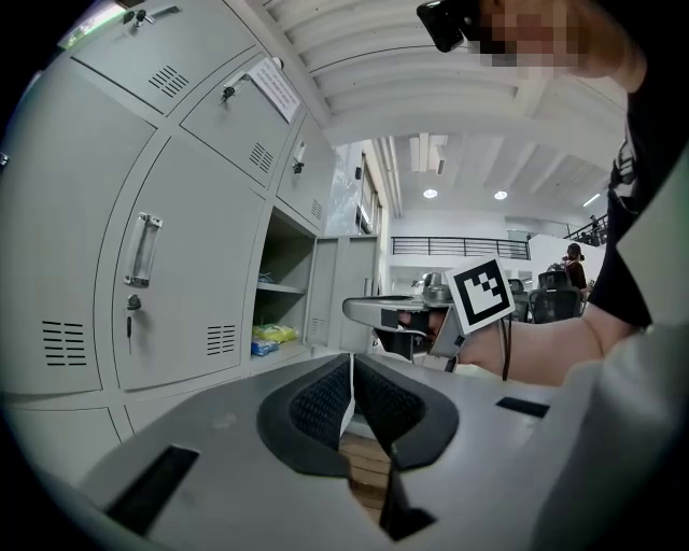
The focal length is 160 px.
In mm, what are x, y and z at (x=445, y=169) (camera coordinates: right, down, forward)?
(3348, -3625, 4504)

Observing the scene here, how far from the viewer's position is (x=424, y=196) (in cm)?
605.4

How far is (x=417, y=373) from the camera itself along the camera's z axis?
0.249 feet

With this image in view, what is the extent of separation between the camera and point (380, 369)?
0.272 ft

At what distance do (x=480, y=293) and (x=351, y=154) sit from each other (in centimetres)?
277.2

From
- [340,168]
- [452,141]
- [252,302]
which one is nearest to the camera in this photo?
[252,302]

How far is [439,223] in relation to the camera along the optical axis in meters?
6.49

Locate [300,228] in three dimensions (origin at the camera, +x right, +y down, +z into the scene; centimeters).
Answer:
(-16.5, -16.5, 55.3)

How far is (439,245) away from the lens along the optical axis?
6.47 m

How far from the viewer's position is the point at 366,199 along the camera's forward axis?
4848 mm

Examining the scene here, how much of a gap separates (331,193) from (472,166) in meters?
6.22

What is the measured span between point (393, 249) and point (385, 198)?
2249mm

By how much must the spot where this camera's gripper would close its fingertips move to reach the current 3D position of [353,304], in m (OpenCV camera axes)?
(0.000, -0.019, 0.081)

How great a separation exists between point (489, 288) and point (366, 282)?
0.42 metres

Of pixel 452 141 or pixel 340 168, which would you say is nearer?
pixel 340 168

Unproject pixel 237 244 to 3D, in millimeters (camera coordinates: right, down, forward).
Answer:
(-241, -66, 314)

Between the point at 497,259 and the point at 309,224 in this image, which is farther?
the point at 309,224

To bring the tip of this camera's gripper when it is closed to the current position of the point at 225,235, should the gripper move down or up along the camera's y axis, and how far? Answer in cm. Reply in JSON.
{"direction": "up", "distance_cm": 13.6}

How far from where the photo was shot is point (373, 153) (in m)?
3.92

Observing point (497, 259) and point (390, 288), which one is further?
point (390, 288)

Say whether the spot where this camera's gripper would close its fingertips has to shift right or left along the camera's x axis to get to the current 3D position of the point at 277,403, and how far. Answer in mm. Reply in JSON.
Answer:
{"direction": "left", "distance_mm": 36}

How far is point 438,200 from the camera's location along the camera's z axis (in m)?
6.08

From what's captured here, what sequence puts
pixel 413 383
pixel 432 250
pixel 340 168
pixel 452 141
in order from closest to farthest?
pixel 413 383 → pixel 340 168 → pixel 452 141 → pixel 432 250

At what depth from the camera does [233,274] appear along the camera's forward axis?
0.31m

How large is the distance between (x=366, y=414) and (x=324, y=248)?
0.58m

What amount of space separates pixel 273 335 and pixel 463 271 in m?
0.57

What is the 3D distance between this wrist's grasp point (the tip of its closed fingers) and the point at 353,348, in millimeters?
450
